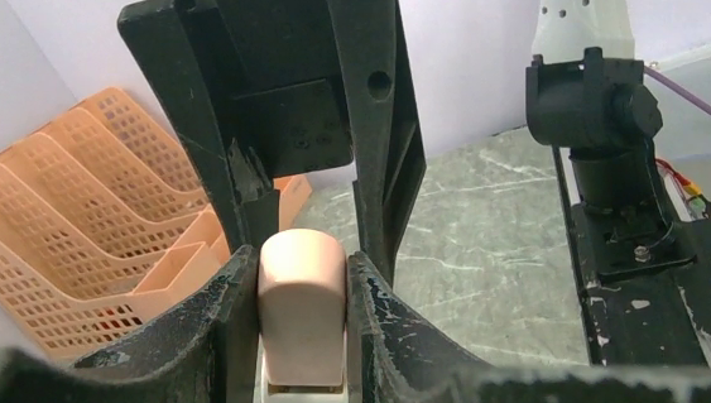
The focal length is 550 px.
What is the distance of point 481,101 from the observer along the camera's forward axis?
774 mm

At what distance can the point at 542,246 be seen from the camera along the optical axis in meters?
0.507

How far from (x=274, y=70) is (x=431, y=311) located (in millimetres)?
353

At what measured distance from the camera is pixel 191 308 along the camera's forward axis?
0.099 metres

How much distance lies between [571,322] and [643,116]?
163 mm

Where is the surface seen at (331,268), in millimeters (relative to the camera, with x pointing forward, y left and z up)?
(126, 6, -15)

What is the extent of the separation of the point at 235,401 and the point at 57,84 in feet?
3.133

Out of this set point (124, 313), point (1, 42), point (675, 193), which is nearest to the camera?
point (675, 193)

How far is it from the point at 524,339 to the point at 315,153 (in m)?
0.283

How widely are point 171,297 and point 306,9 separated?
1.559 feet

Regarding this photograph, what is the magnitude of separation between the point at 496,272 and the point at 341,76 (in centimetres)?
35.6

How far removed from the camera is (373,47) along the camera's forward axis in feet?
0.571

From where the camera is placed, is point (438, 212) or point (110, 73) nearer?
point (438, 212)

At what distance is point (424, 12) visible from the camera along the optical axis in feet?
2.357

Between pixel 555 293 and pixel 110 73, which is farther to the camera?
pixel 110 73

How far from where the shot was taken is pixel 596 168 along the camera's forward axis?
0.462 m

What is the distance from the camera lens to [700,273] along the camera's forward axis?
40.1 centimetres

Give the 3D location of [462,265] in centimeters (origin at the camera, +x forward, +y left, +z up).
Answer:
(53.6, -10.3, -6.2)

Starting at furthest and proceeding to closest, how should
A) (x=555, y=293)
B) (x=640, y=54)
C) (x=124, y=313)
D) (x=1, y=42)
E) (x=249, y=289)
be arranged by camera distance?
(x=1, y=42) > (x=640, y=54) > (x=124, y=313) > (x=555, y=293) > (x=249, y=289)

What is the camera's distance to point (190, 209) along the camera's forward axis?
84.5 cm

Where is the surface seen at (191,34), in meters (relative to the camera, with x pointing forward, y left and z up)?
(0.176, 0.054, 0.055)

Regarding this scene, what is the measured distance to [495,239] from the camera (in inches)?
21.52

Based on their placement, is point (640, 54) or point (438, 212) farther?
point (640, 54)
